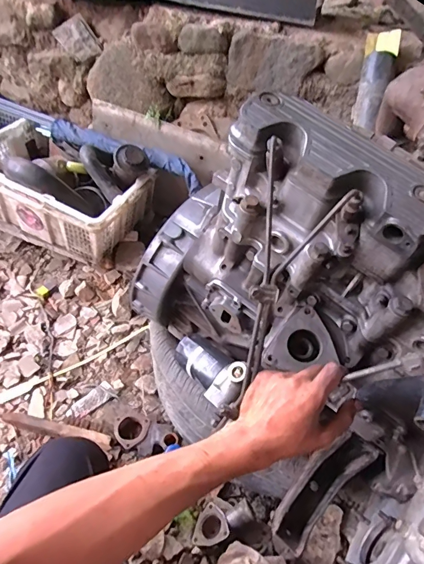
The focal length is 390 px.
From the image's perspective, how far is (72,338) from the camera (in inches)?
40.50

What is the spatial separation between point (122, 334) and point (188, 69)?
75.9cm

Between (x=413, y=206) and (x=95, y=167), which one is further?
(x=95, y=167)

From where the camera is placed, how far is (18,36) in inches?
47.78

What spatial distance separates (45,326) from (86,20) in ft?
3.08

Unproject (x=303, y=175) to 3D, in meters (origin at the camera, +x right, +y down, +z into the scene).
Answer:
(0.109, -0.127, 0.467)

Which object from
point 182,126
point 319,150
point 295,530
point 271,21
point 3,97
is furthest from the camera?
point 3,97

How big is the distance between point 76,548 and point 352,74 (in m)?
1.10

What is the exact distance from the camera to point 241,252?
58.4cm

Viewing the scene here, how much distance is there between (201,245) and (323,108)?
66.0 cm

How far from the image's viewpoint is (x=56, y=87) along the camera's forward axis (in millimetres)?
1257

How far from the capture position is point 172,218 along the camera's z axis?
28.01 inches

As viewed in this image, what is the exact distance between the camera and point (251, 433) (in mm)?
411

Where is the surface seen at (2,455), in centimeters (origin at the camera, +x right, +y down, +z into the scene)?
(-43.7, 36.1, 81.6)

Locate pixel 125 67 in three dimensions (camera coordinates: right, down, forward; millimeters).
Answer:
(-249, -622, 1136)

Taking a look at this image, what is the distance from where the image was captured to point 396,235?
0.43m

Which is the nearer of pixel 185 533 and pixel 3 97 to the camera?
pixel 185 533

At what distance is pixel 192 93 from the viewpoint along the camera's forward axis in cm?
113.0

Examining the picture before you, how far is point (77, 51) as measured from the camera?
117.5 cm

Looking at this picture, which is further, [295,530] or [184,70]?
[184,70]

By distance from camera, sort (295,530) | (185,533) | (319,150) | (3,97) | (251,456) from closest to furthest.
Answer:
(251,456)
(319,150)
(295,530)
(185,533)
(3,97)

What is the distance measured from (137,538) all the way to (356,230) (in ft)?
1.27

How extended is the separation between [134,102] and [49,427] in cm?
93.5
